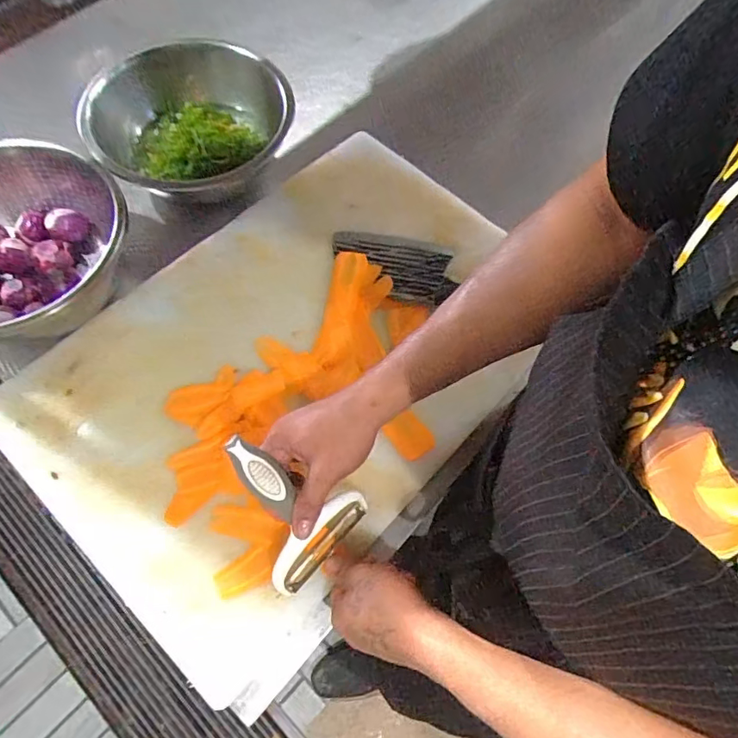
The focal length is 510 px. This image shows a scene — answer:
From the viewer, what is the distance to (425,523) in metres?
0.54

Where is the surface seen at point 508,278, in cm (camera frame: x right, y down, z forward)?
(11.2, -7.3, 41.4)

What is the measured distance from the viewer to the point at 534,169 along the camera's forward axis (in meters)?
1.59

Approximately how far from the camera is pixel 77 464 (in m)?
0.52

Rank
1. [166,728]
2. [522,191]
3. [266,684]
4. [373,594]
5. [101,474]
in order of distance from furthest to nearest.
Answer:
[522,191] > [166,728] > [101,474] > [266,684] > [373,594]

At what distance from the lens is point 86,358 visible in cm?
57.0

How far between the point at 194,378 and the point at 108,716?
96.3cm

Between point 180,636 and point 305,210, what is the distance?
0.52 metres

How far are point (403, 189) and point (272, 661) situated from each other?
60.6cm

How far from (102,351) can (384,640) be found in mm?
424

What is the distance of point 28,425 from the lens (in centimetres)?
53.5

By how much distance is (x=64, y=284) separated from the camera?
0.59 metres

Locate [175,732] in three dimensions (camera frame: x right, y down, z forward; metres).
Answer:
(-0.411, 0.773, 1.089)

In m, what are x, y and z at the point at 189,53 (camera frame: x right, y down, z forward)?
(-0.235, -0.414, 0.671)

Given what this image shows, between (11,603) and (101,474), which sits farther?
(11,603)

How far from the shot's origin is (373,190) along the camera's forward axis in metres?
0.73

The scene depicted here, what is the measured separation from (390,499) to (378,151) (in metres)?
0.49

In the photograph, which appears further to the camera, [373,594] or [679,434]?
[373,594]

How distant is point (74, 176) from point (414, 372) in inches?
20.28

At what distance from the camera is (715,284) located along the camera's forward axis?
21.1 centimetres

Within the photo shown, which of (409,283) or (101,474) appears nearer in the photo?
(101,474)

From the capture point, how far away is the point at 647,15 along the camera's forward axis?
140.0 cm

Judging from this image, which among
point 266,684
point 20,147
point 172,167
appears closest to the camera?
point 266,684
